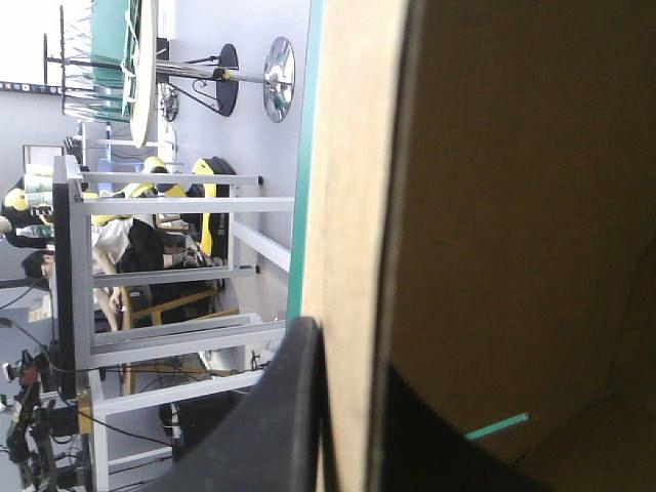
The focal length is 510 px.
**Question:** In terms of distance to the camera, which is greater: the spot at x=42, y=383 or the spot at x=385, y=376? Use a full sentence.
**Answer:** Of the spot at x=42, y=383 and the spot at x=385, y=376, the one sitting further away is the spot at x=42, y=383.

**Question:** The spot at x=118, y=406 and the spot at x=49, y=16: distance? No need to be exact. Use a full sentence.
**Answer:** Measured in 3D, the distance from the spot at x=118, y=406 to the spot at x=49, y=16 is 3.6 meters.

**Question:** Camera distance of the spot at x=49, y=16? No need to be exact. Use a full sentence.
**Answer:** The z-distance from the camera to the spot at x=49, y=16 is 4.3 meters.

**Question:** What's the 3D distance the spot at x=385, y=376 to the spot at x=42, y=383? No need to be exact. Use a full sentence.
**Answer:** As the crow flies, the spot at x=385, y=376 to the spot at x=42, y=383 is 3.1 meters.

